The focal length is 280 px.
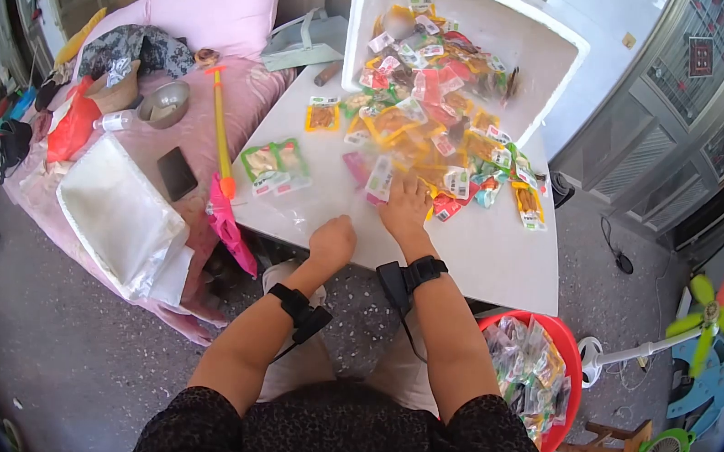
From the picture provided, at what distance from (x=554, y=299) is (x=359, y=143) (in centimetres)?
59.0

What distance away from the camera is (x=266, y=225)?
504 mm

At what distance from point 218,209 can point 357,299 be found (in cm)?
58.5

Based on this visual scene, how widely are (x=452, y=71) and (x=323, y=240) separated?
637 millimetres

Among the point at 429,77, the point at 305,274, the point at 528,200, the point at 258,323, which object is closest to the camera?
the point at 258,323

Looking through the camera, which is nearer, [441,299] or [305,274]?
[441,299]

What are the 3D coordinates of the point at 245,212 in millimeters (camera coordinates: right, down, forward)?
(-226, -25, 510)

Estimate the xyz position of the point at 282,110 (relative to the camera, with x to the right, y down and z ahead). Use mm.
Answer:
(-203, -291, 646)

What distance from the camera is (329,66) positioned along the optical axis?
27.91 inches

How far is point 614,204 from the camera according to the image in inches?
48.57

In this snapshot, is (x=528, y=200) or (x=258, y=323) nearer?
(x=258, y=323)

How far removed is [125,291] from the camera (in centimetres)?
39.7

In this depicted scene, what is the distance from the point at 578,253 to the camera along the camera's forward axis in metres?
1.180

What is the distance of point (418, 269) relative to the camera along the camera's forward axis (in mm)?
401

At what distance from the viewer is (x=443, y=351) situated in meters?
0.322

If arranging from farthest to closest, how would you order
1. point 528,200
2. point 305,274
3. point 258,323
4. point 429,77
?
1. point 429,77
2. point 528,200
3. point 305,274
4. point 258,323

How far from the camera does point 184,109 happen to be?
64.7 centimetres

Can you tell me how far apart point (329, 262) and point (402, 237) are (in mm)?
121

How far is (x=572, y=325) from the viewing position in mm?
1008

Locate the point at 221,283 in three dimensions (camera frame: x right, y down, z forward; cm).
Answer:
(-46.6, 19.7, 83.1)

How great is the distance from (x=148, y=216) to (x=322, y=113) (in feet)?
1.543

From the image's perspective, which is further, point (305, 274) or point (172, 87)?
point (172, 87)

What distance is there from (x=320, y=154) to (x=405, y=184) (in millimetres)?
223
